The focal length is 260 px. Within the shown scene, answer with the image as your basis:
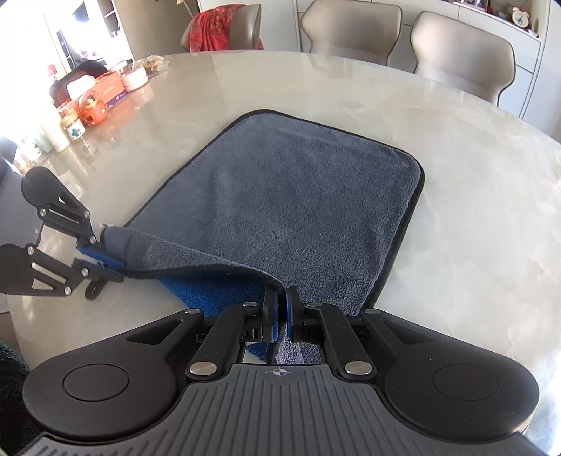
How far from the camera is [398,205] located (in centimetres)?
26.2

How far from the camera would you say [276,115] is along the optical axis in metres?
0.38

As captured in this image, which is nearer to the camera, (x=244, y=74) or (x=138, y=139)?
(x=138, y=139)

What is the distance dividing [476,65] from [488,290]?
39.88 inches

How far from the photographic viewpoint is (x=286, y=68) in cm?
51.4

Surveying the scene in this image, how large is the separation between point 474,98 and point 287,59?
0.46 m

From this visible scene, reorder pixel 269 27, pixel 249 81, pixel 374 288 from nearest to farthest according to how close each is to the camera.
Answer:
1. pixel 374 288
2. pixel 249 81
3. pixel 269 27

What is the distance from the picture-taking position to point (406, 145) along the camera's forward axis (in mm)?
325

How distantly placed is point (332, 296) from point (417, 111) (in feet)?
1.19

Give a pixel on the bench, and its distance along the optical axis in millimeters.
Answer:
(473, 210), 254 millimeters

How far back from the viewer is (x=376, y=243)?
239 millimetres

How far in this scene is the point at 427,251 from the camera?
23.4 cm

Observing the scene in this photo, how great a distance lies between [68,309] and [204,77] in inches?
22.93

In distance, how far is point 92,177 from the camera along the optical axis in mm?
377

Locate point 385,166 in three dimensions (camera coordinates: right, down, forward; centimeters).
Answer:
(12.4, -8.2, 29.2)

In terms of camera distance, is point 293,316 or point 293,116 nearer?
point 293,316

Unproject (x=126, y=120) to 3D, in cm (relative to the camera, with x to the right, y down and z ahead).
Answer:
(-36.5, -26.4, 48.6)

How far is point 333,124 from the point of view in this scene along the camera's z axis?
36.4cm
